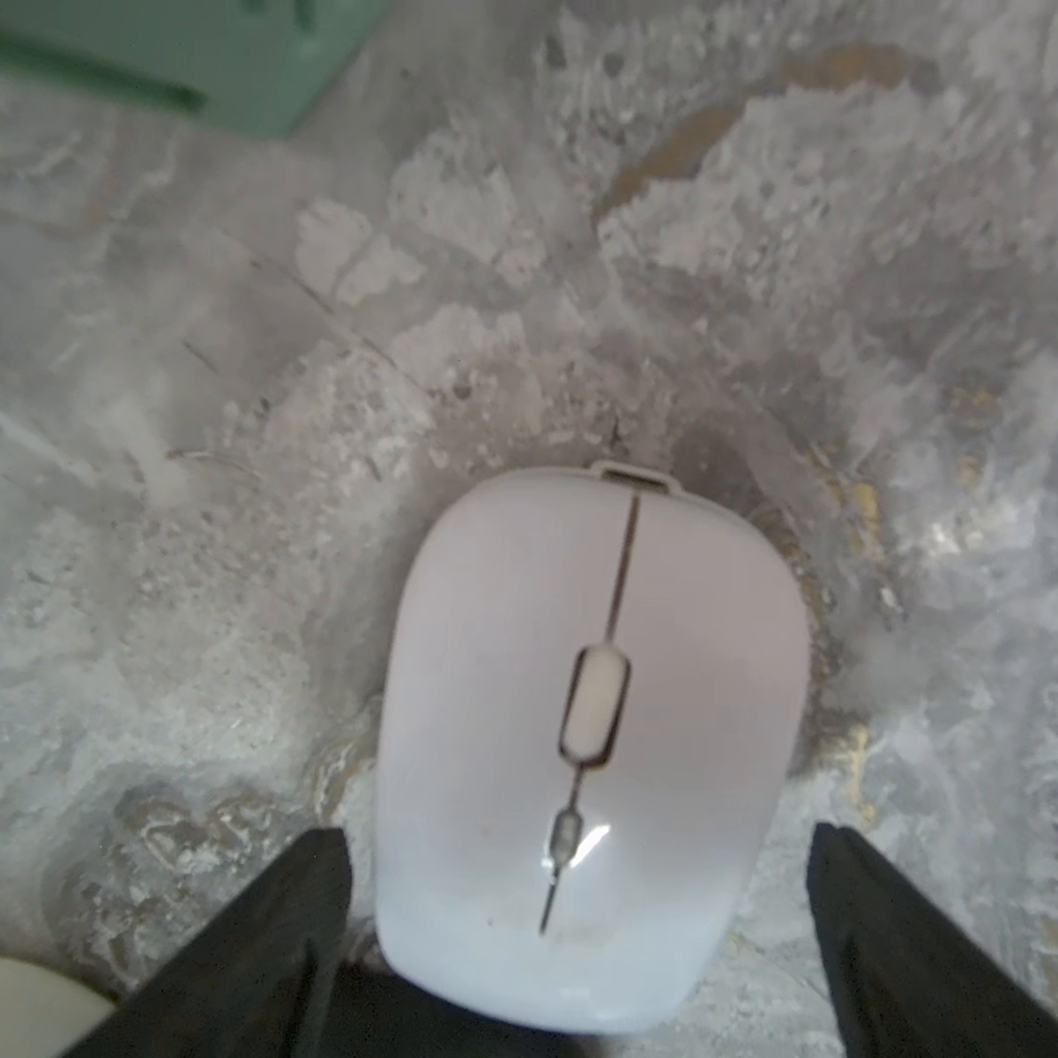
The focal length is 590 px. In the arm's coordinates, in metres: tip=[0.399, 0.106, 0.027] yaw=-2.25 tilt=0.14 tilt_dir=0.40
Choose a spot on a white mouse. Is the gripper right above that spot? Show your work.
White mouse: at (586, 753)
Going straight down, the gripper lands at: (586, 859)
Gap right in the image ~ 0.002 m
Gap up in the image ~ 0.028 m
Image right, in the arm's axes = (cos(yaw), sin(yaw)) = (cos(-2.25), sin(-2.25)) = (-0.628, -0.778)
Image up, in the arm's axes = (-sin(yaw), cos(yaw)) = (0.778, -0.628)
Move = gap right * image right + gap up * image up = 0.002 * (-0.628, -0.778) + 0.028 * (0.778, -0.628) = (0.021, -0.019) m
Target = tip + move = (0.399, 0.106) + (0.021, -0.019) = (0.420, 0.087) m
Length of the move = sqrt(0.021**2 + (-0.019)**2) = 0.028 m
Lined up (within 0.02 m)? 0.028 >= 0.02, so no
